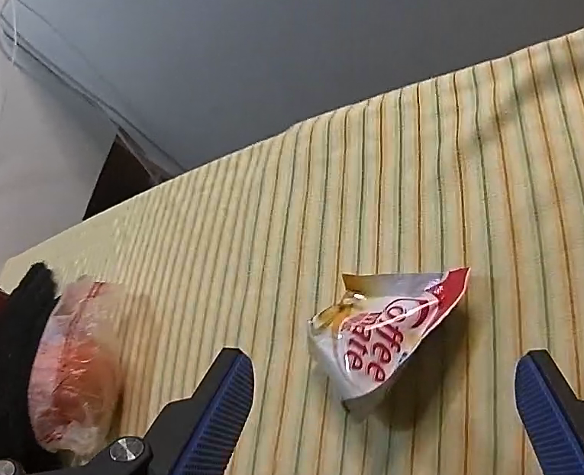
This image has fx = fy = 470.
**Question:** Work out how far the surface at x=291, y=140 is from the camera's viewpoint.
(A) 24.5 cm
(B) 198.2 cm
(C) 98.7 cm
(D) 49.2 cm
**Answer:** A

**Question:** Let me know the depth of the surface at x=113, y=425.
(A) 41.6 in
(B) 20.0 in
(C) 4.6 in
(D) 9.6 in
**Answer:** D

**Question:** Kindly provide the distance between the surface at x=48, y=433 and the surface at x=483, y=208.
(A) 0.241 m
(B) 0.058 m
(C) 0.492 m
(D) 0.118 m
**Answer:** A

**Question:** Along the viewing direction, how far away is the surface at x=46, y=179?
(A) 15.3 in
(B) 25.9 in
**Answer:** B

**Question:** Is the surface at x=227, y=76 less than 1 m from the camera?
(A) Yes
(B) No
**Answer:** A

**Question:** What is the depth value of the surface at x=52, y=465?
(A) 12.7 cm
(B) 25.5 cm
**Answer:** B

